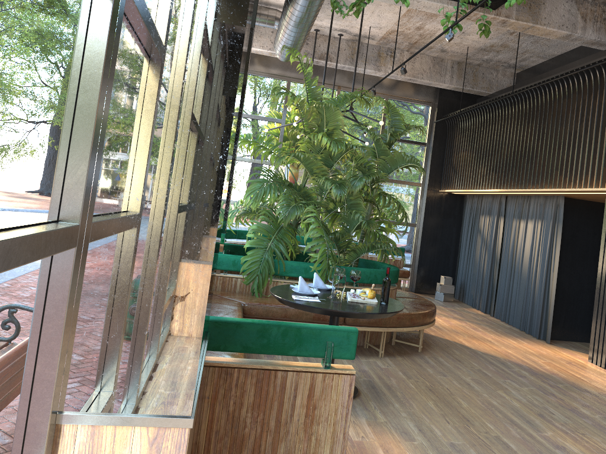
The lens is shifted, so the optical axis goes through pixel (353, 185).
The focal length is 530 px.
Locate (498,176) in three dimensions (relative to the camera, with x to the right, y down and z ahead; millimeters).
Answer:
(2270, -134, 8199)

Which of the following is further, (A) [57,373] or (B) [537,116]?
(B) [537,116]

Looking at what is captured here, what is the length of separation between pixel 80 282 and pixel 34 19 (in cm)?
78

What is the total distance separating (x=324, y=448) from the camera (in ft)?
8.96

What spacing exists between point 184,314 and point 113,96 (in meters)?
0.70

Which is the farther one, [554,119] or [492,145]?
[492,145]

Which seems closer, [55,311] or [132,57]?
[55,311]

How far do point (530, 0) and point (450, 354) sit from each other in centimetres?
431

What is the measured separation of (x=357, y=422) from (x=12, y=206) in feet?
10.1

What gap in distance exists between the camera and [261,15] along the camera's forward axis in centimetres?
796

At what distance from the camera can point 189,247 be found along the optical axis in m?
1.64

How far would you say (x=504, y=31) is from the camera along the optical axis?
7.97 meters

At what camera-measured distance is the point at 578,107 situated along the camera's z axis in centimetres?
646

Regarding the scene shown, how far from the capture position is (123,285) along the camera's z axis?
1594 millimetres

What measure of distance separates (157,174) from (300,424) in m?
1.70

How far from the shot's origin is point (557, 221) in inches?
287

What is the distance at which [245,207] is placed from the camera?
6937 mm

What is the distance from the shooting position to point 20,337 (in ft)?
4.37

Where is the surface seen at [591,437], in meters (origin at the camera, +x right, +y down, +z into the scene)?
(1.80, 1.91, 3.97)

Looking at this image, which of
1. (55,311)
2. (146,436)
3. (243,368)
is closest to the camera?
(55,311)

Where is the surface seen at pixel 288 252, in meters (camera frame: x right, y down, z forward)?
(-0.81, 0.84, 6.59)

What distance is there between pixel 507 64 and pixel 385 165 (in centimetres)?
437

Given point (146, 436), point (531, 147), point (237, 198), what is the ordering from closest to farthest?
1. point (146, 436)
2. point (531, 147)
3. point (237, 198)
